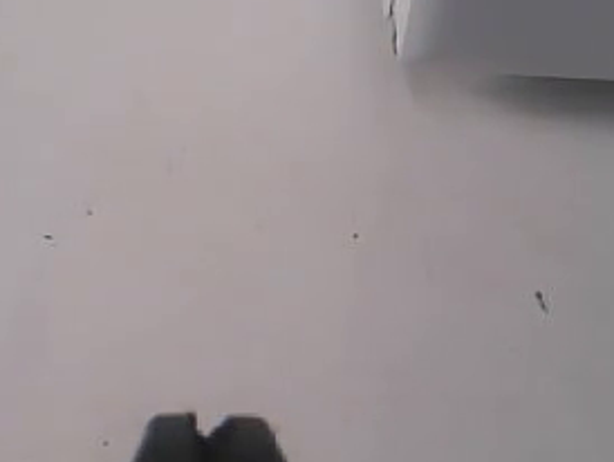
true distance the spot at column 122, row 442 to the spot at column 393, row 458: 2.5 inches
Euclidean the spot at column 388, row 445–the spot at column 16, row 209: 4.9 inches
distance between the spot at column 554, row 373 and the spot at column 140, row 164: 5.2 inches
